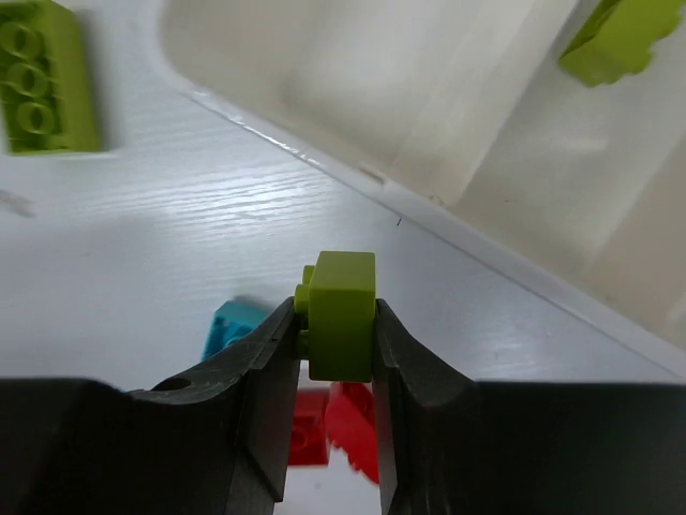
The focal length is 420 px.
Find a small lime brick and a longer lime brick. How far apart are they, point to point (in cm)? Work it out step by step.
Small lime brick: at (343, 284), depth ≈ 12.6 cm
Longer lime brick: at (44, 75), depth ≈ 18.0 cm
Difference across the image ≈ 15.6 cm
Depth difference = 18.0 − 12.6 = 5.4 cm
Straight-line distance = √(difference across the image² + depth difference²) = √(15.6² + 5.4²) = 16.5 cm
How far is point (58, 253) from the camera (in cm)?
21.9
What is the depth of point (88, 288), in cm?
22.2
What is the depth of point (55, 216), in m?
0.215
